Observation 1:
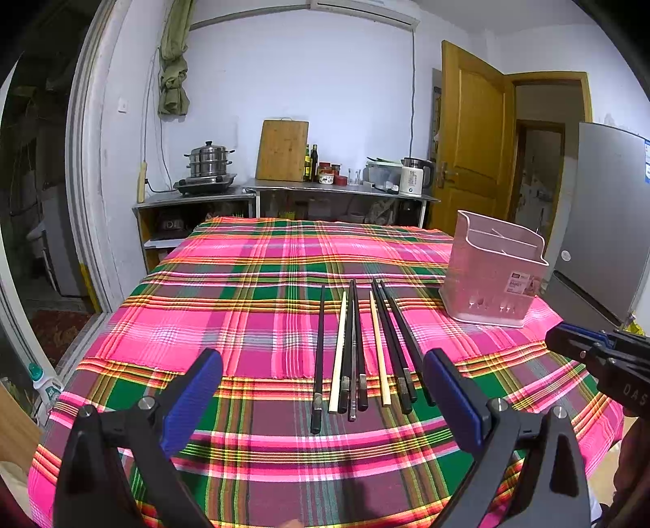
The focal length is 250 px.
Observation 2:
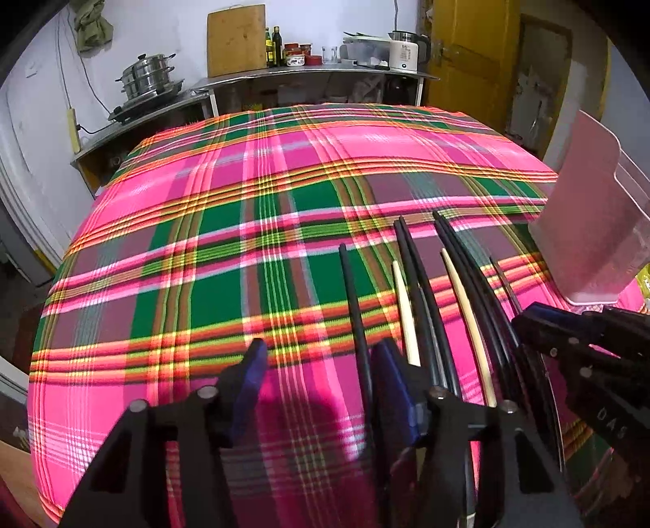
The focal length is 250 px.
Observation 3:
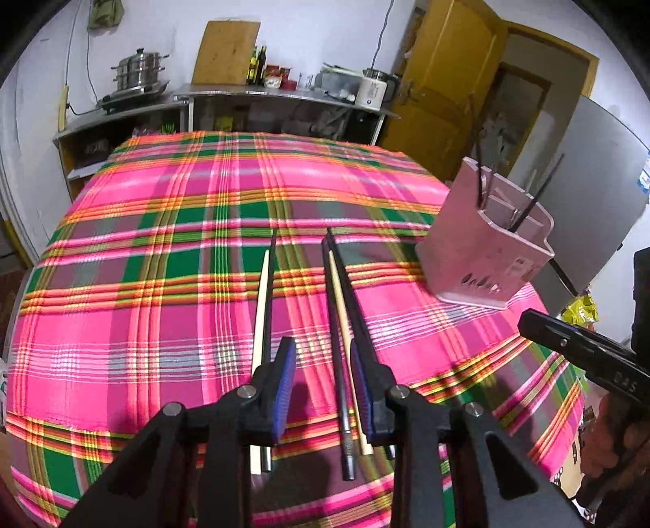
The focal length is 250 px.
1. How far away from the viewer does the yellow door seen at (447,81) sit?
Around 108.6 cm
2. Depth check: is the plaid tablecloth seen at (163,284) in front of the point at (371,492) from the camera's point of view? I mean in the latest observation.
No
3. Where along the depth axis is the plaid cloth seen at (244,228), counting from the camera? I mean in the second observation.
Around 17.3 cm
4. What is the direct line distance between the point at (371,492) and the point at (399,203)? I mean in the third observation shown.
Around 38.9 cm
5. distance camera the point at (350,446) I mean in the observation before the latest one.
Around 9.4 cm
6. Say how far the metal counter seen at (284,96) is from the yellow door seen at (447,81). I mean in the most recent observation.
Around 109.8 cm
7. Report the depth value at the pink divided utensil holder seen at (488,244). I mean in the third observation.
Around 20.1 cm
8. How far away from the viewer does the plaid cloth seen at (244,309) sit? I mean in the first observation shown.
Around 30.6 cm
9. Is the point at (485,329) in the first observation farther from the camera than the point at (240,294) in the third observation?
Yes
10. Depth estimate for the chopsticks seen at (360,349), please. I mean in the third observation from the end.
Around 25.4 cm
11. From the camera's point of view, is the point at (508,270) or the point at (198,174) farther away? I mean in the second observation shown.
The point at (198,174)
